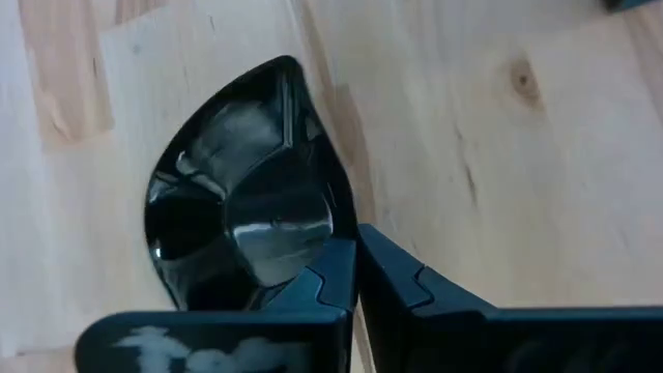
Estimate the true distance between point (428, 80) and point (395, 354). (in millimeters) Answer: 98
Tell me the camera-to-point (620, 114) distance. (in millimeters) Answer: 114
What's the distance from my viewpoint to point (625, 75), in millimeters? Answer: 114
